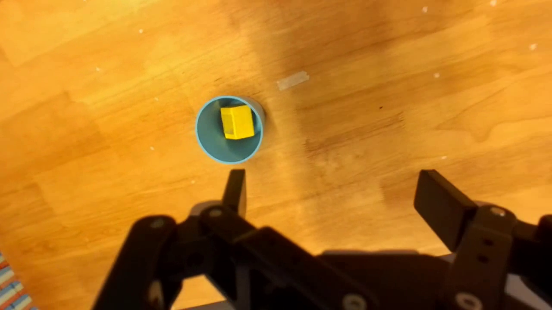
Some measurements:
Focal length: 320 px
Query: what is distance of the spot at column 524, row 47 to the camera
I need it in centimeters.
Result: Maybe 36.3 cm.
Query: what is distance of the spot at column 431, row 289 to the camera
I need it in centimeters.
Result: Maybe 8.2 cm.
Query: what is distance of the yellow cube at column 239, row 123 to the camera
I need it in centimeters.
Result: Maybe 42.1 cm.
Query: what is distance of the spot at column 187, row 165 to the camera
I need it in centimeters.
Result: Maybe 46.5 cm.
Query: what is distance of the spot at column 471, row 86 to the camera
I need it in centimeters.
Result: Maybe 38.3 cm.
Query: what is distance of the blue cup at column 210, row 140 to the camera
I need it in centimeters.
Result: Maybe 40.7 cm.
